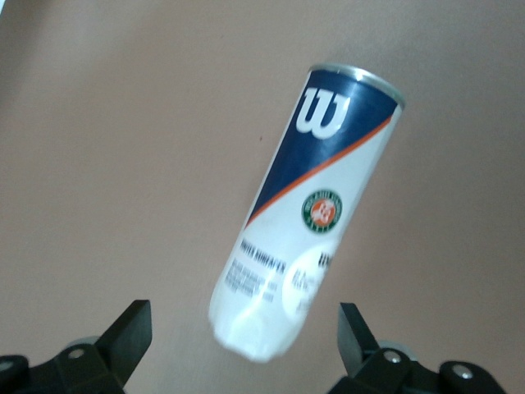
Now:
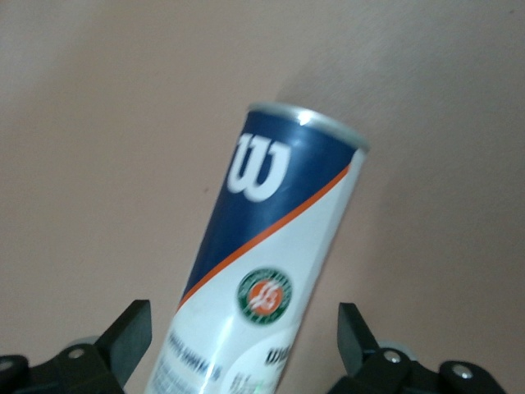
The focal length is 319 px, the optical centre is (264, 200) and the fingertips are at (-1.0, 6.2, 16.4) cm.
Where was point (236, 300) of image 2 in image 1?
[301, 213]
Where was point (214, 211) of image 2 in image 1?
[281, 146]
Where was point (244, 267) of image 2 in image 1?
[308, 188]
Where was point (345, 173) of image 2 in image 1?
[388, 122]
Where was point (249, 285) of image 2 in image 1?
[312, 202]
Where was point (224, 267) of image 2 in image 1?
[291, 188]
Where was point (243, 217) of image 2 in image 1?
[309, 151]
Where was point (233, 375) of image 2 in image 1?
[294, 270]
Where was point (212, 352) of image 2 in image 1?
[279, 252]
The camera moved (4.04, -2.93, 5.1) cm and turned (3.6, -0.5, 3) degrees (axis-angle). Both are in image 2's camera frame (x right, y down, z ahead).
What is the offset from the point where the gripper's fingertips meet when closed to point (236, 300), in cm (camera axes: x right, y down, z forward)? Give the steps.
Match in image 1: (301, 213)
Lens distortion: small
Without the rotation = (301, 213) rotated by (-3.6, 0.5, -3) degrees = (305, 231)
Shift in x = 305 - 236 = 69 px
Pixels from centre = 305 - 264 = 41 px
Depth = (focal length × move right - pixels from centre × move ahead) / shift = (319 × 4.04 - 41 × 5.1) / 69 = (1288.76 - 209.1) / 69 = 1079.66 / 69 = 15.6 cm
Right of the camera = (x - centre x) × depth / focal length = (236 - 264) × 15.6 / 319 = -1.4 cm
Down from the camera = (y - centre y) × depth / focal length = (300 - 200) × 15.6 / 319 = 4.9 cm
Offset = (right, down, depth) - fingertips = (-1.4, 4.9, 15.6) - (-1.0, 6.2, 16.4) = (-0.4, -1.3, -0.8) cm
Between the fingers? maybe
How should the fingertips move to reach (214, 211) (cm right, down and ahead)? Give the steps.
Match in image 1: (281, 146)
Lens distortion: small
Without the rotation = (281, 146) rotated by (-3.6, 0.5, -3) degrees = (281, 166)
Shift in x = 281 - 214 = 67 px
Pixels from centre = 281 - 264 = 17 px
Depth = (focal length × move right - pixels from centre × move ahead) / shift = (319 × 4.04 - 17 × 5.1) / 67 = (1288.76 - 86.7) / 67 = 1202.06 / 67 = 17.9 cm
Right of the camera = (x - centre x) × depth / focal length = (214 - 264) × 17.9 / 319 = -2.8 cm
Down from the camera = (y - centre y) × depth / focal length = (211 - 200) × 17.9 / 319 = 0.6 cm
Offset = (right, down, depth) - fingertips = (-2.8, 0.6, 17.9) - (-1.0, 6.2, 16.4) = (-1.8, -5.6, 1.5) cm
Between the fingers? no
